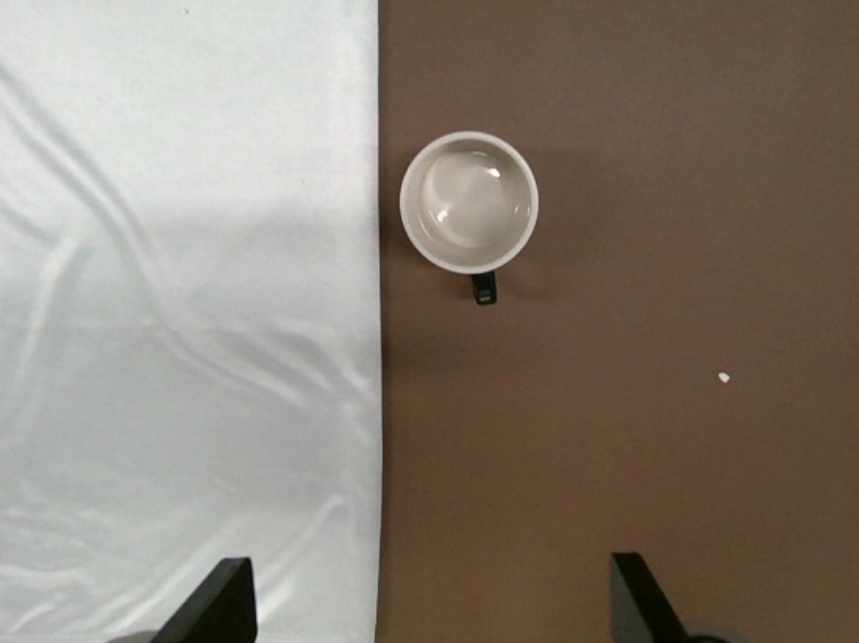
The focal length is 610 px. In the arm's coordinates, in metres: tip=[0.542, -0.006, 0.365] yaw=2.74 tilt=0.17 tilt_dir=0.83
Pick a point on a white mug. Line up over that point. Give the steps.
White mug: at (467, 206)
Where the gripper would land: (479, 306)
Gap right in the image ≈ -0.010 m
Gap up in the image ≈ 0.075 m
Image right, in the arm's axes = (cos(yaw), sin(yaw)) = (cos(2.74), sin(2.74)) = (-0.920, 0.391)
Image up, in the arm's axes = (-sin(yaw), cos(yaw)) = (-0.391, -0.920)
Move = gap right × image right + gap up × image up = -0.010 × (-0.920, 0.391) + 0.075 × (-0.391, -0.920) = (-0.020, -0.073) m
Target = tip + move = (0.542, -0.006) + (-0.020, -0.073) = (0.522, -0.079) m
Length of the move = √((-0.020)² + (-0.073)²) = 0.076 m
Lined up to begin with (within 0.02 m)? 0.076 ≥ 0.02, so no
